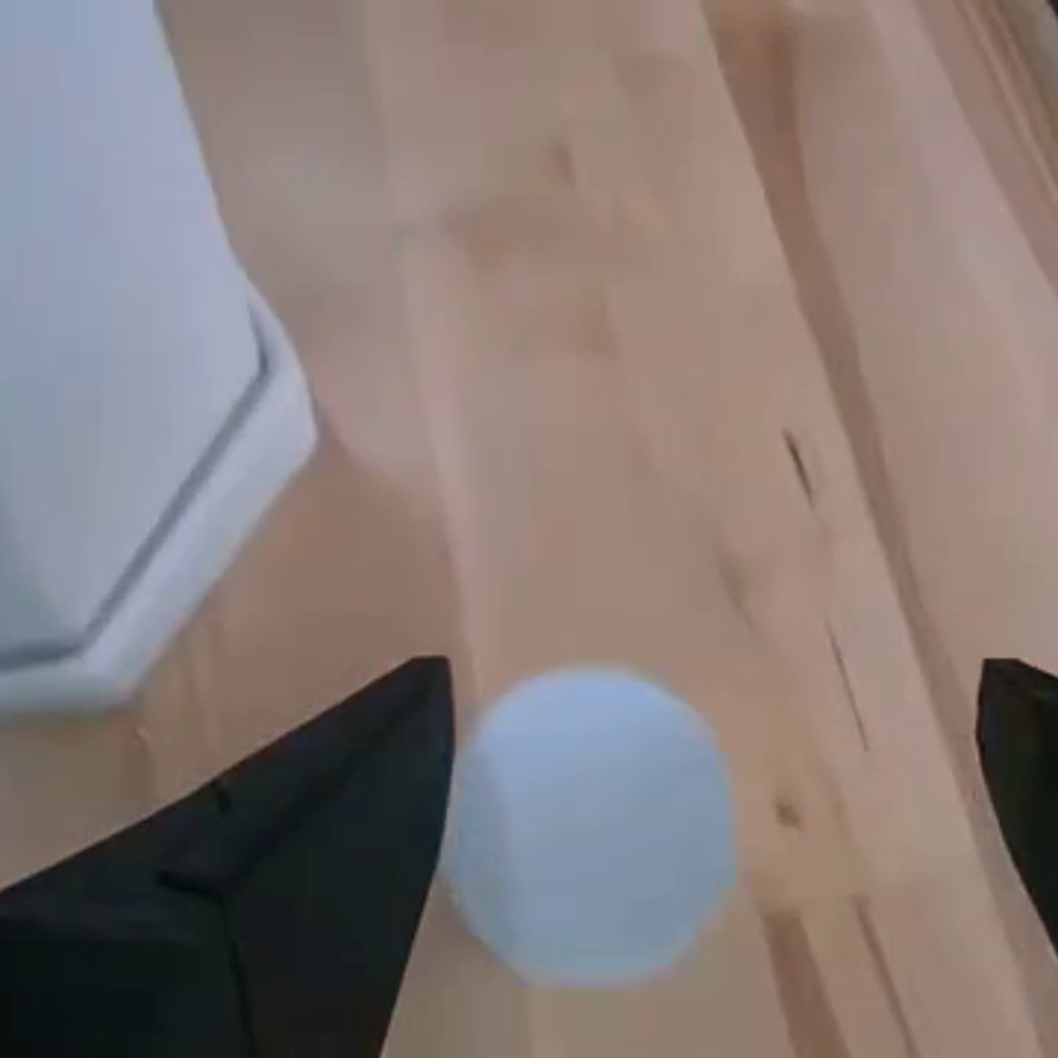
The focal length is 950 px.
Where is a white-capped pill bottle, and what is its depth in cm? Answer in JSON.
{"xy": [586, 818], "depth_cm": 10.6}
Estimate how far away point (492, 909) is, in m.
0.10
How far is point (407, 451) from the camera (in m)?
0.20
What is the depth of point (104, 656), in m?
0.16
